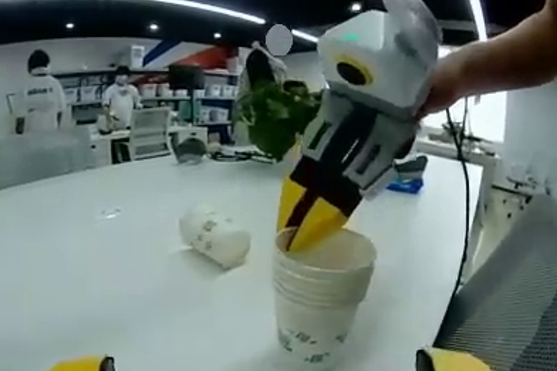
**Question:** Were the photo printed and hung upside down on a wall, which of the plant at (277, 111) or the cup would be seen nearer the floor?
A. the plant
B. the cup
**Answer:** A

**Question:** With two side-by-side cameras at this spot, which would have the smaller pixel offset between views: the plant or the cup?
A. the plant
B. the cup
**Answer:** A

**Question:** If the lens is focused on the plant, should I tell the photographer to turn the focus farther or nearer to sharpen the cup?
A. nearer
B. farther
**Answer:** A

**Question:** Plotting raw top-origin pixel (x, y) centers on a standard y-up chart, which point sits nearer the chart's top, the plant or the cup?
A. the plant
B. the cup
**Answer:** B

